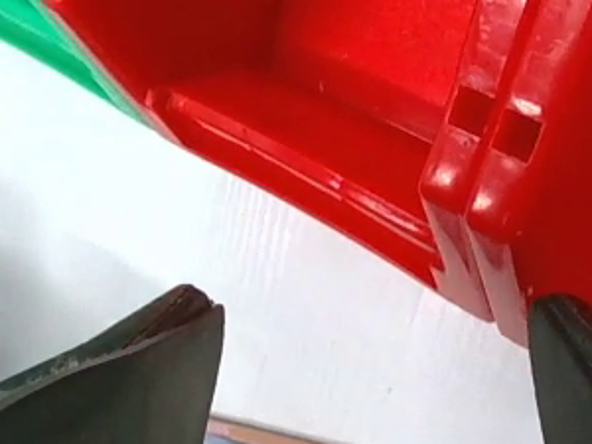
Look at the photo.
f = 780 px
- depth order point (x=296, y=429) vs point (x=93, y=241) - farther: point (x=93, y=241)
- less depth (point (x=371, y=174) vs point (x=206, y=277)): point (x=371, y=174)
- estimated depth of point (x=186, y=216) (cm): 28
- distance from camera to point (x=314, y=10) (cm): 23
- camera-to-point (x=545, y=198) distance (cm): 12
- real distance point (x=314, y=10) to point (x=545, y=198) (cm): 13
